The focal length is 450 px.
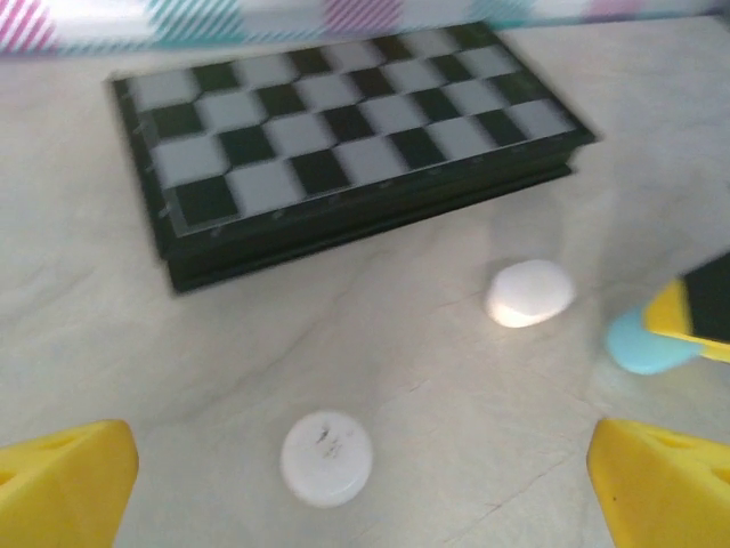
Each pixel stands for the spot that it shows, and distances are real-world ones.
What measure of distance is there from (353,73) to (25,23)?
1.006 ft

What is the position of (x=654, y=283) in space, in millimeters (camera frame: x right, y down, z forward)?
(234, 7, 351)

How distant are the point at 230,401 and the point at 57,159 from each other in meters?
0.242

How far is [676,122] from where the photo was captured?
470 mm

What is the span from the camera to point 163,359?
274 mm

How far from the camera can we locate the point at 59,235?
31.0 cm

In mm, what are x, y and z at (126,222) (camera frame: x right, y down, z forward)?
(-168, -39, 322)

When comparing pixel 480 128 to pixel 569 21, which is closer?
pixel 480 128

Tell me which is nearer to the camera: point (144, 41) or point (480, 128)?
point (480, 128)

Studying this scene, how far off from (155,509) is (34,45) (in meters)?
0.438

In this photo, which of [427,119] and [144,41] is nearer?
[427,119]

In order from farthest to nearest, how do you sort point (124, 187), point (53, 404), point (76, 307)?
1. point (124, 187)
2. point (76, 307)
3. point (53, 404)

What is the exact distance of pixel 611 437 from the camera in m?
0.087

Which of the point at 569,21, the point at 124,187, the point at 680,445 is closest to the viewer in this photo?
the point at 680,445

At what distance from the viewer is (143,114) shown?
1.056 ft

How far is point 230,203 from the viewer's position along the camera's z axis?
0.952ft

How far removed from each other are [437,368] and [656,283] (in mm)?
201

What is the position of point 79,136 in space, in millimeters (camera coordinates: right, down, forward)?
(-227, -113, 360)

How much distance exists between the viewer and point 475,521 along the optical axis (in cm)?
24.8

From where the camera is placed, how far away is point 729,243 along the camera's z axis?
38.5cm

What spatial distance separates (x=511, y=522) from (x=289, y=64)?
368 millimetres

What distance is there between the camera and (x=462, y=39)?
0.425m
